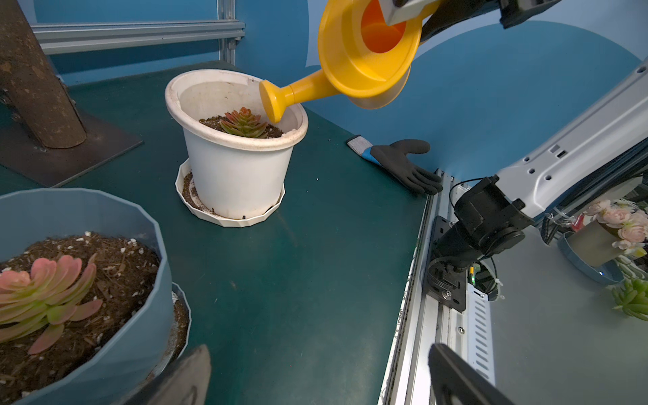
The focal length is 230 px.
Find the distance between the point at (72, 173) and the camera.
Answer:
0.307 meters.
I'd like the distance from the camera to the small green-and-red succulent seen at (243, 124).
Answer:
0.289 meters.
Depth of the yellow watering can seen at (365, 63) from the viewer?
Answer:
0.211 meters.
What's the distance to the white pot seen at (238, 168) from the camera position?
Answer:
0.265 meters.
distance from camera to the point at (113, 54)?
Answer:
0.454 meters.
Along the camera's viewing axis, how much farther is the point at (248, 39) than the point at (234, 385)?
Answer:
0.413 meters.
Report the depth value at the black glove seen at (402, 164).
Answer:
0.530 meters.
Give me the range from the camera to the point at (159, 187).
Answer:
0.337 meters.
